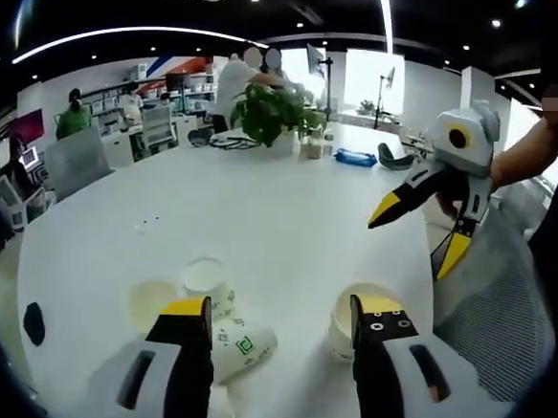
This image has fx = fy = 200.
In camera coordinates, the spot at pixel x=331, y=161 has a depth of 796mm.
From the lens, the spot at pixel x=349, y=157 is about 767mm away.
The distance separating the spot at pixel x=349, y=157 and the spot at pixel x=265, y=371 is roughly 771mm.
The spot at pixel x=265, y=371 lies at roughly 181mm from the camera.
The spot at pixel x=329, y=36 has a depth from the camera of 3518mm.
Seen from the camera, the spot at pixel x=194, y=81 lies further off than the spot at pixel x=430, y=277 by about 4230mm.
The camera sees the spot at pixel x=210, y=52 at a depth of 4314mm.
